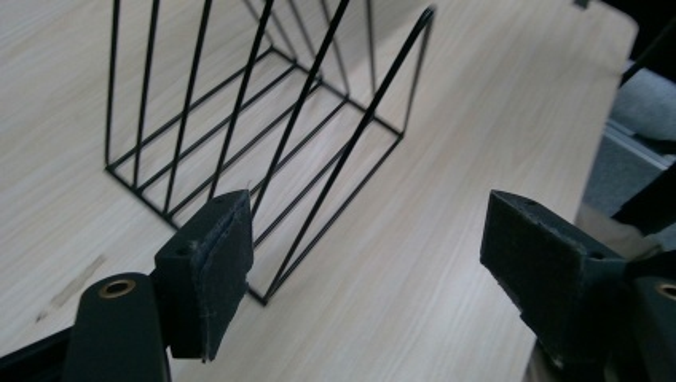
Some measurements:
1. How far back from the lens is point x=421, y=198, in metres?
approximately 0.301 metres
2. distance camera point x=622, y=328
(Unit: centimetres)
approximately 6.5 centimetres
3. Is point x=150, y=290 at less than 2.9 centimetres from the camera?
no
